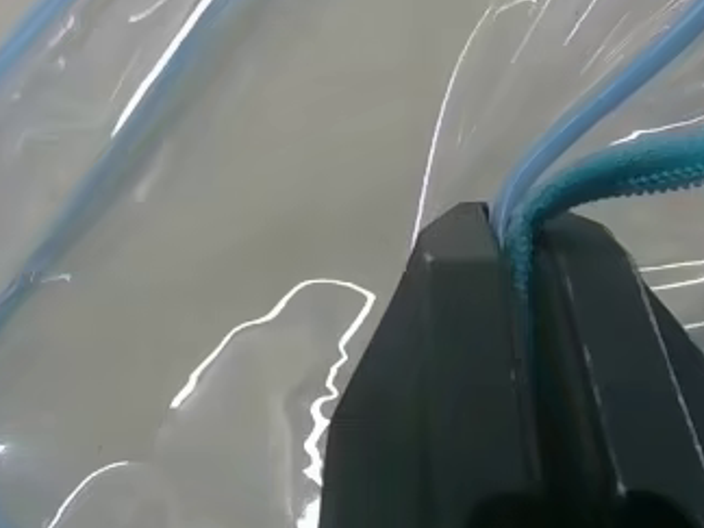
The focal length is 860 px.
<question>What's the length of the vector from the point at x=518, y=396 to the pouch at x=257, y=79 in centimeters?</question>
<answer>Close to 13.2 cm.</answer>
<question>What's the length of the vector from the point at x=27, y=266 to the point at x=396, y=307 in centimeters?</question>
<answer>Close to 12.8 cm.</answer>
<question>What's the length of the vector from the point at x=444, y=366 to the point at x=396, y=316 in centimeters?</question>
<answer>Close to 1.2 cm.</answer>
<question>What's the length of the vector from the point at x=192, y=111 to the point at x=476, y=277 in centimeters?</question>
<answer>Close to 12.5 cm.</answer>
